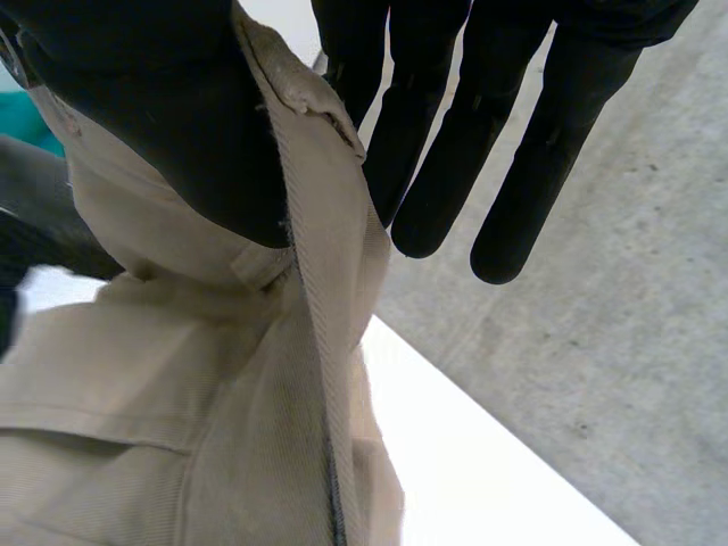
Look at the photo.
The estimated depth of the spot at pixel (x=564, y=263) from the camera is 26 in.
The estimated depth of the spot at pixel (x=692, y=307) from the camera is 23 in.
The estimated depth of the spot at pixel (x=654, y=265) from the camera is 24 in.
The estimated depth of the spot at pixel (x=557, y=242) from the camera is 26 in.
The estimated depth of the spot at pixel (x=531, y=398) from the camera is 26 in.
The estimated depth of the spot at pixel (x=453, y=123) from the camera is 5 in.
